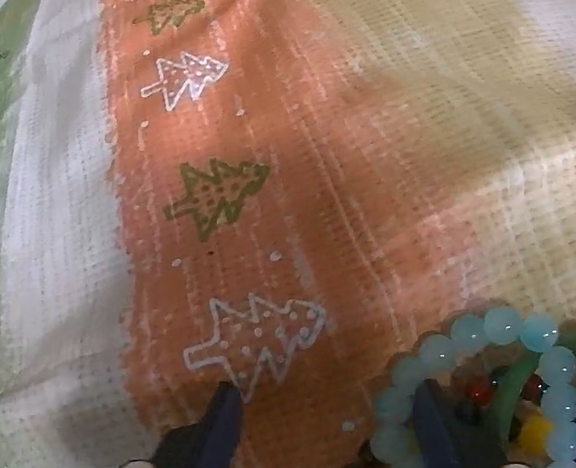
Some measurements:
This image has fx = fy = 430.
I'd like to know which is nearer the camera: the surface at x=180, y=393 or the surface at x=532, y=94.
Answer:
the surface at x=180, y=393
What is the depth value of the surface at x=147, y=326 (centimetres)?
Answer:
13.4 centimeters
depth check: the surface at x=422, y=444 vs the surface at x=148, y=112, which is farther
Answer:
the surface at x=148, y=112
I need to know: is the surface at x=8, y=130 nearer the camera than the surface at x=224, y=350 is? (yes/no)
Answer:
no
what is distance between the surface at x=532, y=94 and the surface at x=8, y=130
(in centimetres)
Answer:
27.1 centimeters
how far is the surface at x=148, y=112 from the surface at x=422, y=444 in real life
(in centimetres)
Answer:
17.5 centimeters
